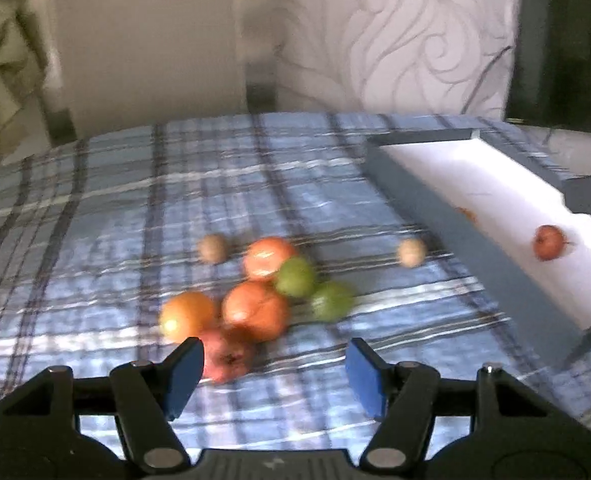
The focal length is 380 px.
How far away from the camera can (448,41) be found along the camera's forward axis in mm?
614

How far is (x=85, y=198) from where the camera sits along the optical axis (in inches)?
15.08

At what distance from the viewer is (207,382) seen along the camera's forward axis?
204 millimetres

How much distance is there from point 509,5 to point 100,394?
0.782 m

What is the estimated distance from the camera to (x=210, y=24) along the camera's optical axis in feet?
1.620

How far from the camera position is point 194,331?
0.728 ft

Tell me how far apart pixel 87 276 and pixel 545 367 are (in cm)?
35.4

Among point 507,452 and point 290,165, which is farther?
point 290,165

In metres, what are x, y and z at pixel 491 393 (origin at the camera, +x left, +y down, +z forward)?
(-0.048, 0.036, 0.077)

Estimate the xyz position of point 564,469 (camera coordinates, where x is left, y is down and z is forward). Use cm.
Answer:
(-5.0, 4.1, 4.6)

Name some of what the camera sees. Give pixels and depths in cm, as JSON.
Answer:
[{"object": "dark red fruit", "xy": [225, 357], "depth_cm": 19.7}, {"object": "small red fruit", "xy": [549, 241], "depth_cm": 27.5}, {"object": "blue plaid cloth", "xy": [74, 243], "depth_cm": 31.7}, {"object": "grey tray", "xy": [478, 254], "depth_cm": 26.1}]

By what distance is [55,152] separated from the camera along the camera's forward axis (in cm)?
41.9

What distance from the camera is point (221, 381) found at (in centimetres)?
20.1

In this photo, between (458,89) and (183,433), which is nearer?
(183,433)

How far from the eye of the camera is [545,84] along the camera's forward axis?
0.607 metres

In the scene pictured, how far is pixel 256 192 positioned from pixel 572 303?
12.38 inches

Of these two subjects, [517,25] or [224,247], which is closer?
[224,247]

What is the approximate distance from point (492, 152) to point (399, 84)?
305 mm
